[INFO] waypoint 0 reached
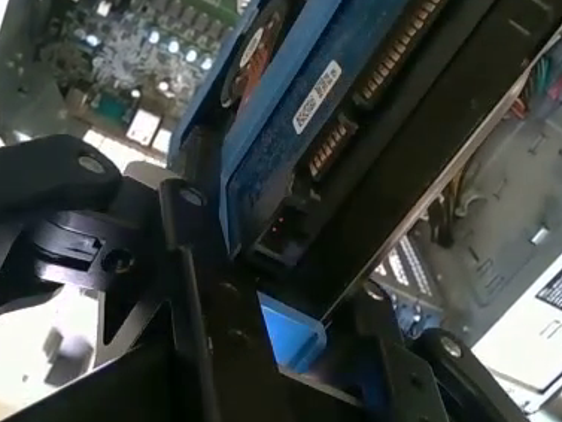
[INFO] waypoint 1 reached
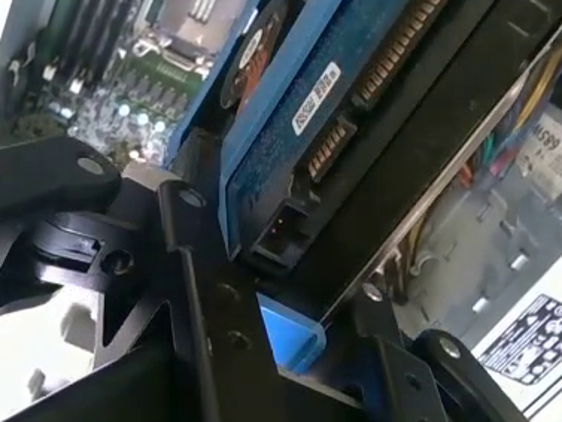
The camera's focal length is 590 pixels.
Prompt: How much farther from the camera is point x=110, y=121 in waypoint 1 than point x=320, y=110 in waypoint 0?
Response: 33.6 cm.

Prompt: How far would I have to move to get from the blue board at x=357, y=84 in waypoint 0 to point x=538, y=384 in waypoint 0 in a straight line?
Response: Roughly 36.2 cm.

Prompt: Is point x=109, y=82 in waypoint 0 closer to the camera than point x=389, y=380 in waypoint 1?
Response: Nope.

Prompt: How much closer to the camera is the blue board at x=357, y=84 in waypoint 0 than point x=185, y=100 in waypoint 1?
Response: 33.5 cm.

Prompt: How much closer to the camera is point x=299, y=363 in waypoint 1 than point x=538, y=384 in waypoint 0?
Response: 28.5 cm.

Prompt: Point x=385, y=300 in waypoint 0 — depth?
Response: Roughly 12.8 cm.

